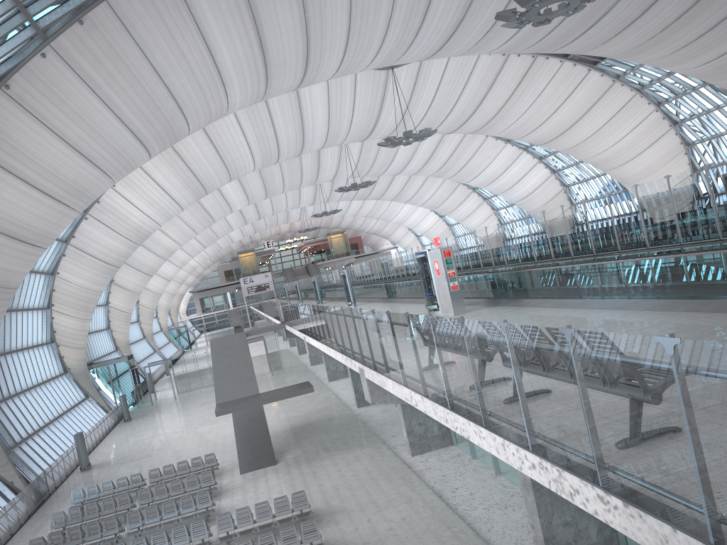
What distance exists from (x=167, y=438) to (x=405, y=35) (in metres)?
24.3

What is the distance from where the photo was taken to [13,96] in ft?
69.7

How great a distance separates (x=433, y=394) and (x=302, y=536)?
32.1ft

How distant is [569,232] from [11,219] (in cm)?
2067

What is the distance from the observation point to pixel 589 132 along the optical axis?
5023 centimetres

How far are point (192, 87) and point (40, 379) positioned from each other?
2175cm

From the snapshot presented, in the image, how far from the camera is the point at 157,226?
45562 mm

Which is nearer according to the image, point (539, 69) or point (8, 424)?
point (8, 424)

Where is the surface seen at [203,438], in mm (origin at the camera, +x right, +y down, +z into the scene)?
(-8184, 8510, 32184)

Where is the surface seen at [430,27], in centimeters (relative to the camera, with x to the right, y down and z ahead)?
(312, -1141, 2929)

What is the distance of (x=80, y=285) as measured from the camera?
4212cm

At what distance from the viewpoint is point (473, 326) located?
562cm

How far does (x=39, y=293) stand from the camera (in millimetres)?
38326

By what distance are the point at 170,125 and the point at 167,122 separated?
1.34 feet

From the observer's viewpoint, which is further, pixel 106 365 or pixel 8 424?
pixel 106 365

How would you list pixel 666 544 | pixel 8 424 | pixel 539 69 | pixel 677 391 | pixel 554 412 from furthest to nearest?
pixel 539 69 → pixel 8 424 → pixel 554 412 → pixel 666 544 → pixel 677 391

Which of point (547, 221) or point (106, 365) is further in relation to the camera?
point (106, 365)

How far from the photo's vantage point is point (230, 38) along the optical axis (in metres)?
24.5

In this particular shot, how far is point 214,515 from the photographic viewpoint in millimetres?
20213

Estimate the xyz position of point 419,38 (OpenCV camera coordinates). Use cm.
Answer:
(271, -1123, 3021)

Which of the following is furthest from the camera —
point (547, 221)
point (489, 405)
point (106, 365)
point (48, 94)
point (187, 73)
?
point (106, 365)

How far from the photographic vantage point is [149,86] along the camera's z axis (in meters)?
24.3

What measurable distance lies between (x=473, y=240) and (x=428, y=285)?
158 inches
